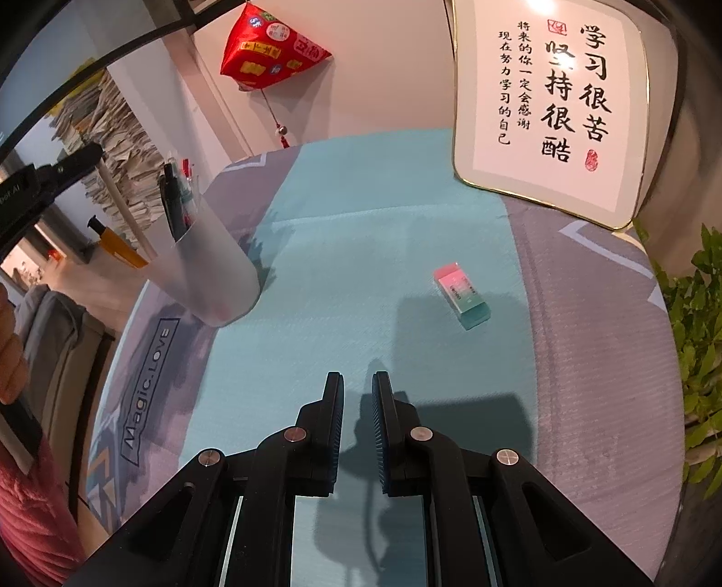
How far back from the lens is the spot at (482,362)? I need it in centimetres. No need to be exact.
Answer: 16
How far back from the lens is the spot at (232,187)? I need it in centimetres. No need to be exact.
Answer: 37
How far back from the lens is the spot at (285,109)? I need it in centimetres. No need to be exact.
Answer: 53
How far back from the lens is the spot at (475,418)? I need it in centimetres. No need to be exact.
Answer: 15
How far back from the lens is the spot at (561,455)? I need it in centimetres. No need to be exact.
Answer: 12
